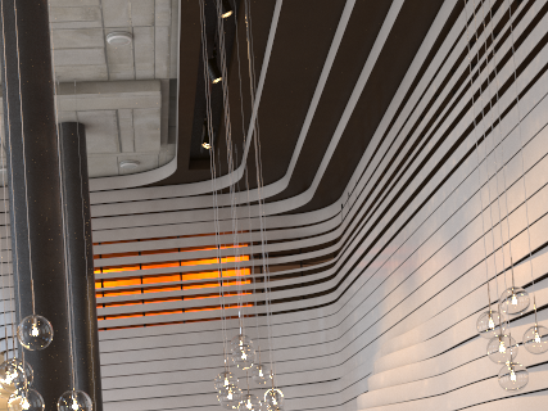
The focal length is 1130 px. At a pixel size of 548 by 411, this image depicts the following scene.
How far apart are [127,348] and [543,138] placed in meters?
10.1

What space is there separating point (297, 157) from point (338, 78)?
2.71 meters

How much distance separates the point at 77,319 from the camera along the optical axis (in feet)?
44.3

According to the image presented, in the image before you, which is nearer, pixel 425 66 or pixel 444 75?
pixel 444 75

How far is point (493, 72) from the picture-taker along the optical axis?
28.4 feet

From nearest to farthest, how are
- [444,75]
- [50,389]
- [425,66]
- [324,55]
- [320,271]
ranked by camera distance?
[50,389], [444,75], [425,66], [324,55], [320,271]

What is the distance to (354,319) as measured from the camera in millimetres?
14284

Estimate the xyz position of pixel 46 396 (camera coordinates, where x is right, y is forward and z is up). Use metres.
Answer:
(-1.63, 7.99, -1.35)

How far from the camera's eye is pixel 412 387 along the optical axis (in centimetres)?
1060

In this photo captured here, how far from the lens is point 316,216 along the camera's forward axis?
16.7m

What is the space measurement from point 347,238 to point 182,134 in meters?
2.58

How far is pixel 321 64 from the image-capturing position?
12284 millimetres

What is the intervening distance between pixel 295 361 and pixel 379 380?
186 inches

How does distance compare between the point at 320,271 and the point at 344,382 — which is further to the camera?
the point at 320,271

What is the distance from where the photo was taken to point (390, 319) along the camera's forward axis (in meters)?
12.2

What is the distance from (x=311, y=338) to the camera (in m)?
16.0

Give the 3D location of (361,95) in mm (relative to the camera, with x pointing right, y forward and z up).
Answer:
(900, 12190, 1100)

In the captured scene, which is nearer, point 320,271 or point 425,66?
point 425,66

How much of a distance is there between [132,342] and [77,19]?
6112mm

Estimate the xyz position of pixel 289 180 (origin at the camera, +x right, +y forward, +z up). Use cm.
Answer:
(21, 1578, 32)

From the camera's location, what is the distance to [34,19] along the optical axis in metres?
8.70

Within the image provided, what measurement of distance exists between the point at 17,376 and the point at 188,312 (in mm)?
11340

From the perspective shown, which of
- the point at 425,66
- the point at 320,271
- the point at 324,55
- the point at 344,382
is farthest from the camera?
the point at 320,271
